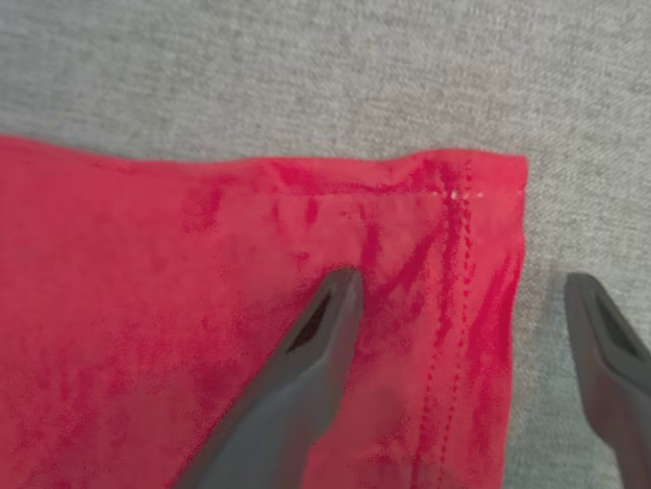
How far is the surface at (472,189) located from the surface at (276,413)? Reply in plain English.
approx 52 millimetres
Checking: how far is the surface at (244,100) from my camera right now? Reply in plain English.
Roughly 99 millimetres.
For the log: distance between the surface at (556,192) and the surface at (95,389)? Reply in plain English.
Approximately 94 millimetres.
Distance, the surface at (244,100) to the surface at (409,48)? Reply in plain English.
Roughly 32 millimetres.
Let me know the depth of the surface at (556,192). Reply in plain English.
94 millimetres, roughly.
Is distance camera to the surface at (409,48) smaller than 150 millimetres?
yep
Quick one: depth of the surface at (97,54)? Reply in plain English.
101 millimetres, roughly.
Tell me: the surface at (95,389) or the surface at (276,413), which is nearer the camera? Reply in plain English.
That's the surface at (276,413).
